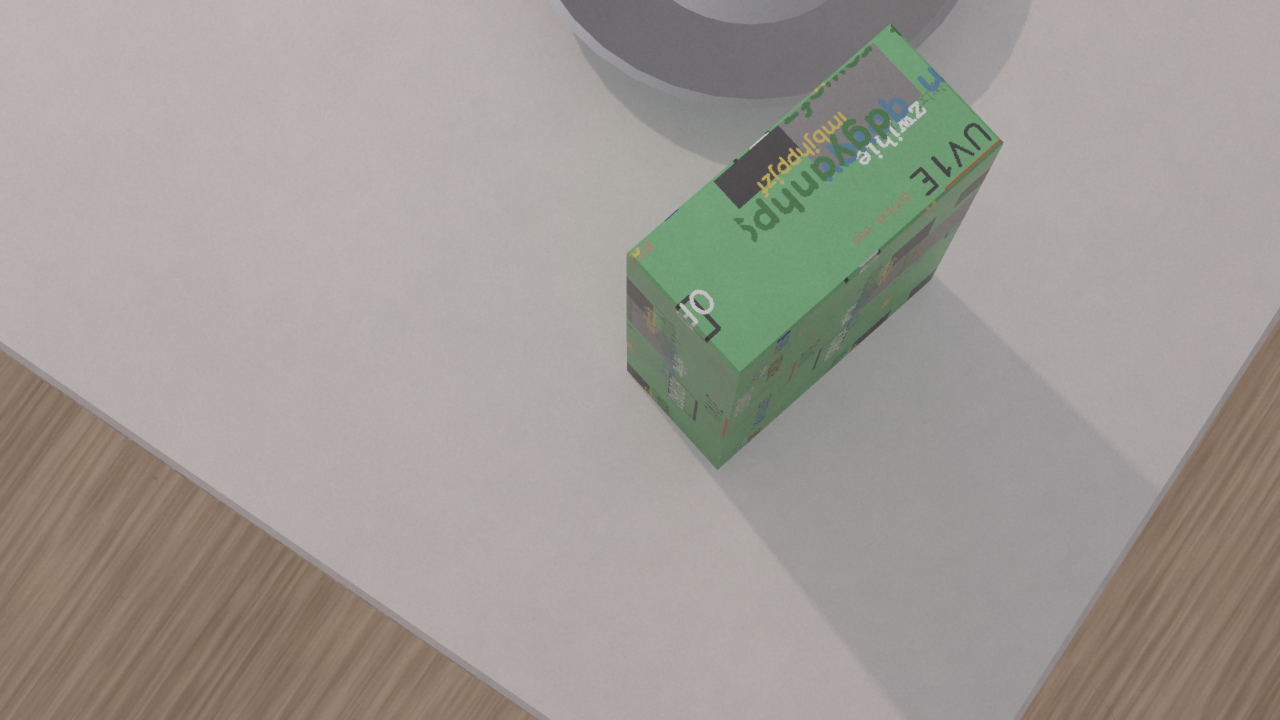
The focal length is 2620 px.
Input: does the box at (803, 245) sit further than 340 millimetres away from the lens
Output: yes
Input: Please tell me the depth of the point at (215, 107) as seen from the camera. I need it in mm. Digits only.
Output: 818
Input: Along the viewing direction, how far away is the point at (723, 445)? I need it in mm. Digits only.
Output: 748
